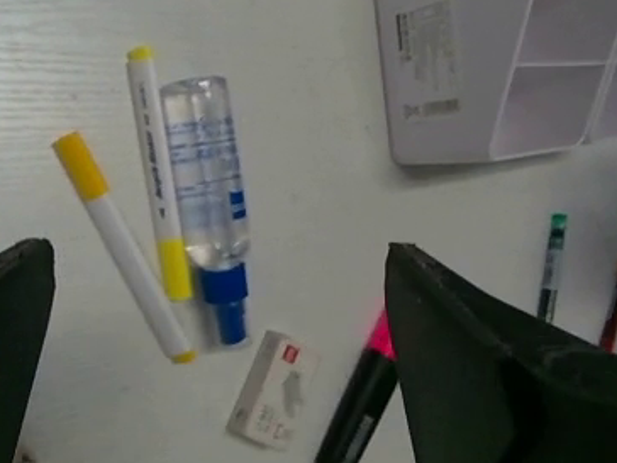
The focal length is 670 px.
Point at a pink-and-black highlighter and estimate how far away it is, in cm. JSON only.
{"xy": [372, 387], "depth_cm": 38.0}
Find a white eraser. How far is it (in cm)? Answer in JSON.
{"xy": [273, 396], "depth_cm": 34.0}
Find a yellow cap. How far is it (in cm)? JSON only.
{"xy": [73, 153], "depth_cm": 30.0}
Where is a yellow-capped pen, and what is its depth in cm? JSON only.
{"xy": [141, 56], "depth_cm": 31.7}
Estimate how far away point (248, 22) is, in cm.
35.8
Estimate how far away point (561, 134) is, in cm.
41.3
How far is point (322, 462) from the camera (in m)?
0.369
